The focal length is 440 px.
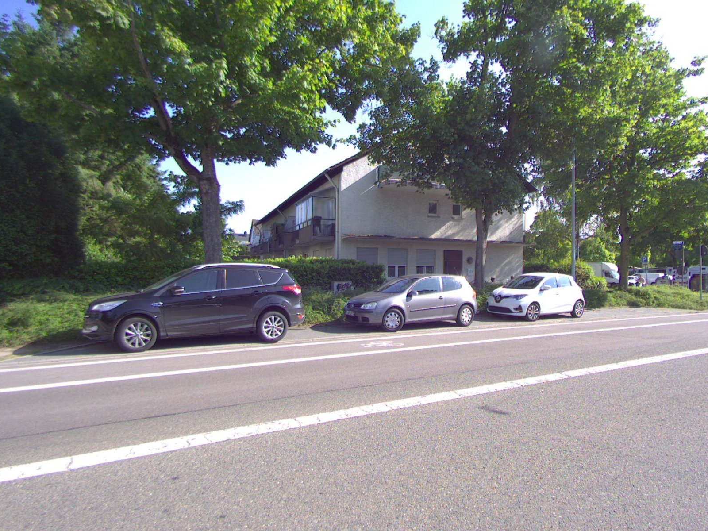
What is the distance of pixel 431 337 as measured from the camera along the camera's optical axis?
9.99 m

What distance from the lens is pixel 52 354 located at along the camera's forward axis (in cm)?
827

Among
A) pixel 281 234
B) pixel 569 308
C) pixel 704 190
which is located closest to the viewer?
pixel 569 308

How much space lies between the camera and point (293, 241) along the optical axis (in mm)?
27909

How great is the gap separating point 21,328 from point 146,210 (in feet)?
28.0

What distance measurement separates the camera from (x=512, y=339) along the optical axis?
9.35 meters

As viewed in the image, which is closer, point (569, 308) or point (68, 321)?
point (68, 321)

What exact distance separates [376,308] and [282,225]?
72.0ft

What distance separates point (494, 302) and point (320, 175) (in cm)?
1383

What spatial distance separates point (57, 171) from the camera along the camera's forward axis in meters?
14.4

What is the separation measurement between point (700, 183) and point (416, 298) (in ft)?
51.1

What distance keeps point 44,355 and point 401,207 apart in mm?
18669

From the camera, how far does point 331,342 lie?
9.19m

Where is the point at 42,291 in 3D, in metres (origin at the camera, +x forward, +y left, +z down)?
(11.03, 7.58, 0.62)

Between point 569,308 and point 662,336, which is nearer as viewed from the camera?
point 662,336

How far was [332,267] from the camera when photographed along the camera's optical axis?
1810cm

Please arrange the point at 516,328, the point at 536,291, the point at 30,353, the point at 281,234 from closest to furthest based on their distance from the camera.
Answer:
the point at 30,353 < the point at 516,328 < the point at 536,291 < the point at 281,234

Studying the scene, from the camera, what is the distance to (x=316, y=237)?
79.1ft

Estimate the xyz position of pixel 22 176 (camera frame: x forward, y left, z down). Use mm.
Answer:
(12873, 9387, -2431)

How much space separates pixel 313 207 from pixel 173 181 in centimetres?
1506

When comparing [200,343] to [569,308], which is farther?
[569,308]

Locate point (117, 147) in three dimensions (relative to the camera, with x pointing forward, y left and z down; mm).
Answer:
(12966, 6811, -3268)

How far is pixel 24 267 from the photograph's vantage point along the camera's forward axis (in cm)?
1356
